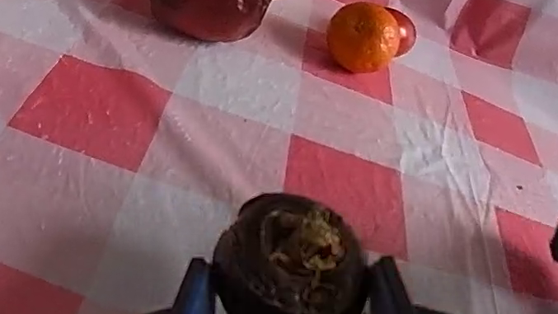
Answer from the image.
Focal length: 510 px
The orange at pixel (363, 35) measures 1.6 inches across.
